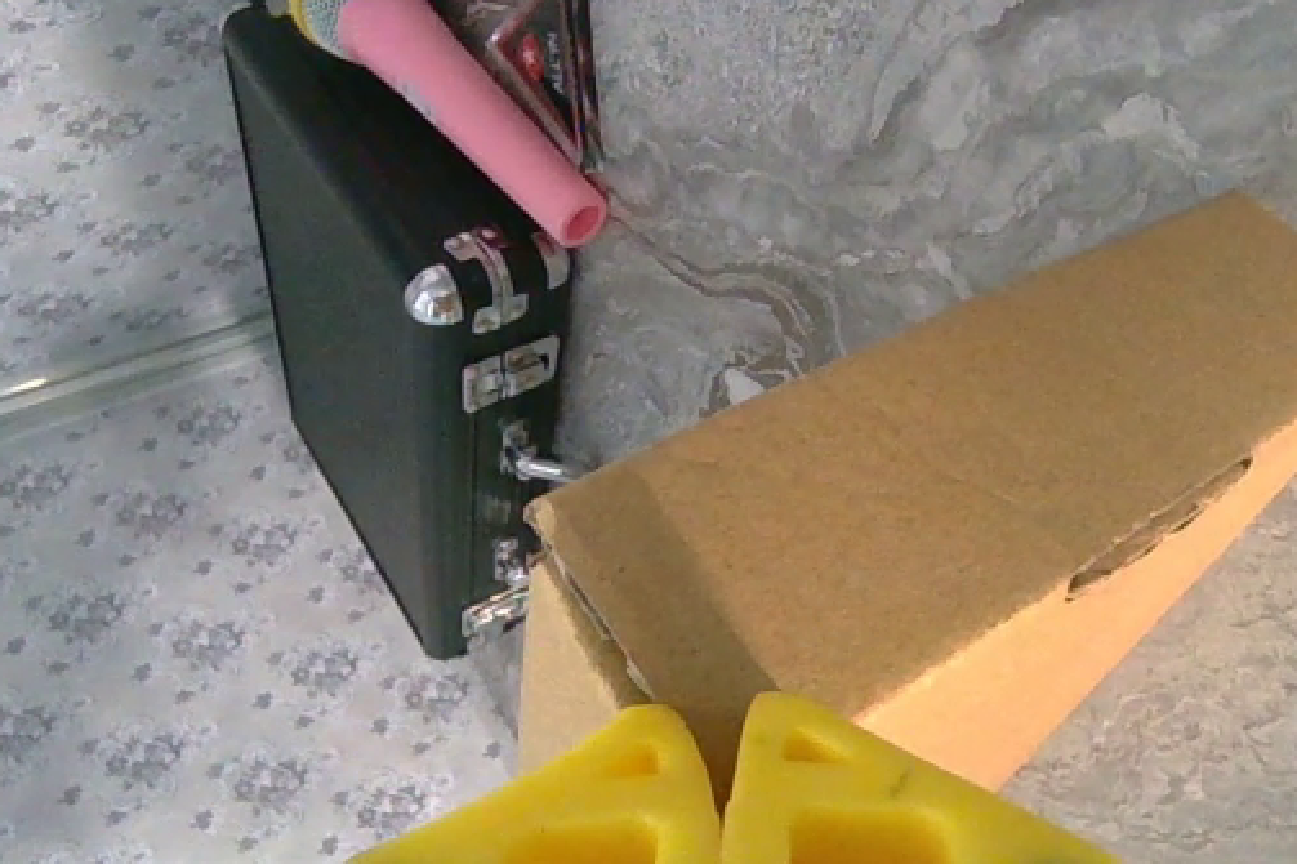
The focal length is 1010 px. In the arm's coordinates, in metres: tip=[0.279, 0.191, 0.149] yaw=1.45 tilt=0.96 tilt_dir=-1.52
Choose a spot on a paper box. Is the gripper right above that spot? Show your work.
Paper box: at (968, 457)
Going straight down, the gripper lands at: (952, 616)
Gap right in the picture ≈ -0.014 m
Gap up in the picture ≈ 0.005 m
Picture right, in the arm's axes = (cos(yaw), sin(yaw)) = (cos(1.45), sin(1.45)) = (0.121, 0.993)
Picture up, in the arm's axes = (-sin(yaw), cos(yaw)) = (-0.993, 0.121)
Move = gap right × picture right + gap up × picture up = -0.014 × (0.121, 0.993) + 0.005 × (-0.993, 0.121) = (-0.007, -0.013) m
Target = tip + move = (0.279, 0.191) + (-0.007, -0.013) = (0.272, 0.178) m
Length of the move = √((-0.007)² + (-0.013)²) = 0.015 m
Lined up (within 0.02 m)? 0.015 < 0.02, so yes
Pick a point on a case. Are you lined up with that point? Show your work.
Case: at (377, 331)
Going straight down, the gripper lands at: (952, 616)
Gap right in the picture ≈ -0.309 m
Gap up in the picture ≈ -0.118 m, ignoring height (the point only appears above the landing spot because of the viewpoint)
Picture right, in the arm's axes = (cos(yaw), sin(yaw)) = (cos(1.45), sin(1.45)) = (0.121, 0.993)
Picture up, in the arm's axes = (-sin(yaw), cos(yaw)) = (-0.993, 0.121)
Move = gap right × picture right + gap up × picture up = -0.309 × (0.121, 0.993) + (-0.118) × (-0.993, 0.121) = (0.080, -0.321) m
Target = tip + move = (0.279, 0.191) + (0.080, -0.321) = (0.359, -0.130) m
Length of the move = √(0.080² + (-0.321)²) = 0.331 m
Lined up (within 0.02 m)? 0.331 ≥ 0.02, so no
